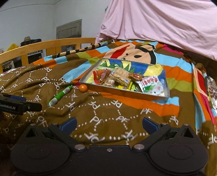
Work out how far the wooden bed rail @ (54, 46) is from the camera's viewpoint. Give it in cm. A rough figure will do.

Close to 57 centimetres.

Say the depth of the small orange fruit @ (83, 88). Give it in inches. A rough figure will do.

14 inches from the camera.

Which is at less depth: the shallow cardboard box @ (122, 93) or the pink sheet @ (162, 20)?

That's the shallow cardboard box.

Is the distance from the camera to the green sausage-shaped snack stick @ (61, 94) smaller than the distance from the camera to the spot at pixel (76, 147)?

No

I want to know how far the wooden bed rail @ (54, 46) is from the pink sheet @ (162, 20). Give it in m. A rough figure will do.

The distance is about 0.81 metres.

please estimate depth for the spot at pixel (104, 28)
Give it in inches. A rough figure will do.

32 inches or so.

